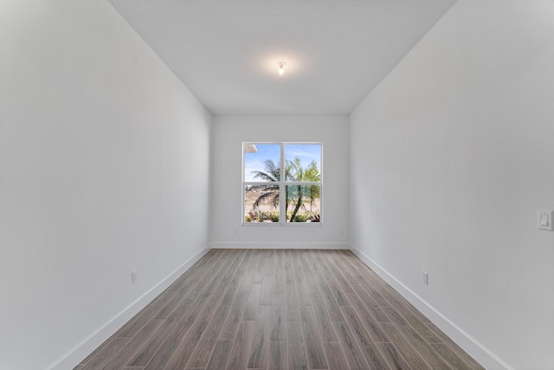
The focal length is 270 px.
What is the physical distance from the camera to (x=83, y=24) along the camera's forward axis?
6.31ft

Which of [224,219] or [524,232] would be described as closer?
[524,232]

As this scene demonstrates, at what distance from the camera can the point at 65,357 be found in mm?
1721

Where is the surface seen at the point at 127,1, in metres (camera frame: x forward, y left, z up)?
(2.21, 1.21, 1.49)

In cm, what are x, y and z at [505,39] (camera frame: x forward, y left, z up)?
(171, -144, 92)

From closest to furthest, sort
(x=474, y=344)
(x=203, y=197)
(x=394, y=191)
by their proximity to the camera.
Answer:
(x=474, y=344)
(x=394, y=191)
(x=203, y=197)

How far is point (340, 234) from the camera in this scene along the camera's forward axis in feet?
18.1

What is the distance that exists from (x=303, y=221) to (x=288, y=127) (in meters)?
1.96

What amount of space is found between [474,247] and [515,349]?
0.63m

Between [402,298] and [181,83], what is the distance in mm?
3922

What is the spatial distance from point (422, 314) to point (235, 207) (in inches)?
149

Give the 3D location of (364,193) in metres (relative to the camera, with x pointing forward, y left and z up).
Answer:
(4.53, -1.47, -0.14)

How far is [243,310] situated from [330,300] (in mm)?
930

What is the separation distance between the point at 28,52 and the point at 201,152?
130 inches

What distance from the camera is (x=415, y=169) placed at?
2.82 metres

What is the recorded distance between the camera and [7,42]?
1.40 metres

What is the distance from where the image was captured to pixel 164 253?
324 centimetres

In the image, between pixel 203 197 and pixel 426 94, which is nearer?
pixel 426 94

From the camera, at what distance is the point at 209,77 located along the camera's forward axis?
146 inches

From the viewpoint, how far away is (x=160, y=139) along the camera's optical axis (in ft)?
10.4

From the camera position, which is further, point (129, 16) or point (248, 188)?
point (248, 188)

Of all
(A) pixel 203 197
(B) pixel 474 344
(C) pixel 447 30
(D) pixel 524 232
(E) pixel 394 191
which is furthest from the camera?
(A) pixel 203 197

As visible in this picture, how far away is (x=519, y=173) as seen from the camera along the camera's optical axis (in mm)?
1617
